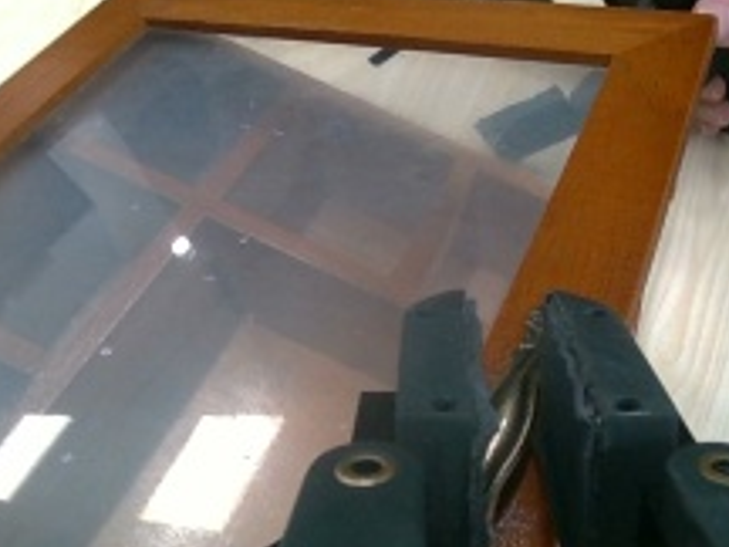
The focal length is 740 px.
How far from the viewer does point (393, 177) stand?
0.21m

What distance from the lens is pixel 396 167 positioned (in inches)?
8.24

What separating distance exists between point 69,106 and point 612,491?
9.12 inches

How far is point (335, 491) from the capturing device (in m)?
0.07

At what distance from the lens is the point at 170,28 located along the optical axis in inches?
11.02

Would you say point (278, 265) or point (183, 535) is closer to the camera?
point (183, 535)

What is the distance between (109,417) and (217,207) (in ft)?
0.22

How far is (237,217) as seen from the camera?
20.9cm

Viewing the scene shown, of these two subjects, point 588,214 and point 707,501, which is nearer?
point 707,501

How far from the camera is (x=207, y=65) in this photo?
0.853 ft

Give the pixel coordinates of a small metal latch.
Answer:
(504, 423)

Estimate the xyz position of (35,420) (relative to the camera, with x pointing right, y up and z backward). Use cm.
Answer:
(-7.5, -3.4, -17.4)

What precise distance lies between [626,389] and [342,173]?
0.475ft

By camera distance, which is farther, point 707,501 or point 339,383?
point 339,383

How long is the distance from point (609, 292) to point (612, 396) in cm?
6.9

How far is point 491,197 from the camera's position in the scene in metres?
0.19

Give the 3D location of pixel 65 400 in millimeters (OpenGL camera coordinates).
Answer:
(-69, -30, -177)

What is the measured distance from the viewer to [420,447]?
0.08 meters
